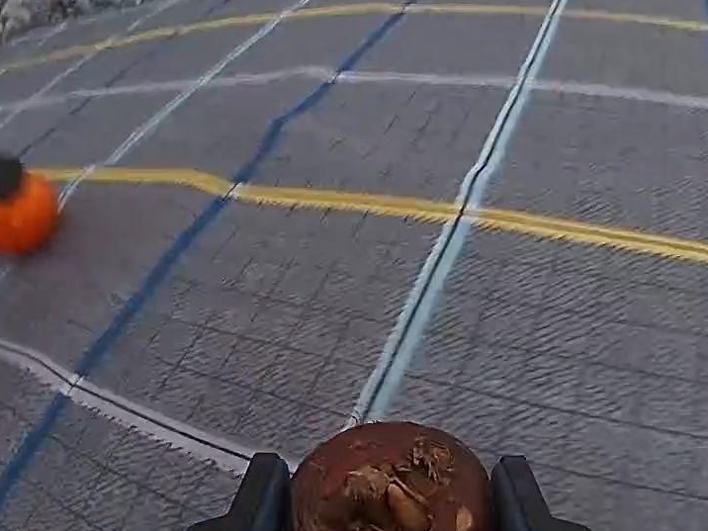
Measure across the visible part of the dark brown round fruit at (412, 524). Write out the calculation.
Real span ~ 3.7 cm
Endpoints: (287, 524), (495, 524)
Span in the image = 495 - 287 = 208 px
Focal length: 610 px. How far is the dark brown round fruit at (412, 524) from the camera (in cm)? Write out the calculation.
Depth = focal length * real span / span in the image = 610 * 3.7 / 208 = 10.9 cm
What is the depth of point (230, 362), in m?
0.18
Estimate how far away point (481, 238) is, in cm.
20.5
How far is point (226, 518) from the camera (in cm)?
9.5
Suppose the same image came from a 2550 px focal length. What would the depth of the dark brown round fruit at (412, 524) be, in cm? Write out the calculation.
Depth = focal length * real span / span in the image = 2550 * 3.7 / 208 = 45.4 cm
